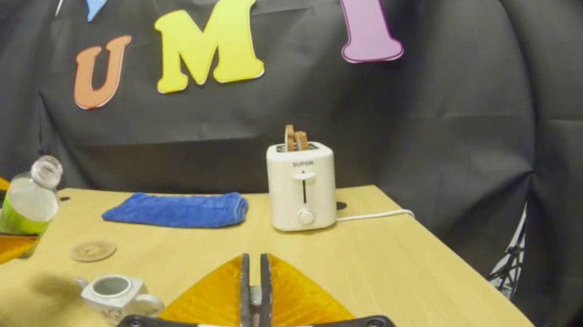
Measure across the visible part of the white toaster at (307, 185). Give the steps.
Physical span ≈ 12.0 cm
Edges: (269, 188), (335, 184)
Apparent span = √((335 − 269)² + (188 − 184)²) = 66 px
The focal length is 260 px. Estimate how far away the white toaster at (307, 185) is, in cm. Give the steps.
Distance = focal length × physical span ÷ apparent span = 260 × 12.0 ÷ 66 = 47.3 cm
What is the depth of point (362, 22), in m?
0.550
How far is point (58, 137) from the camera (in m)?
0.910
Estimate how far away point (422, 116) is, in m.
0.560
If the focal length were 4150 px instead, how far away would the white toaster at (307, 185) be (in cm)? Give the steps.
Distance = focal length × physical span ÷ apparent span = 4150 × 12.0 ÷ 66 = 754.5 cm
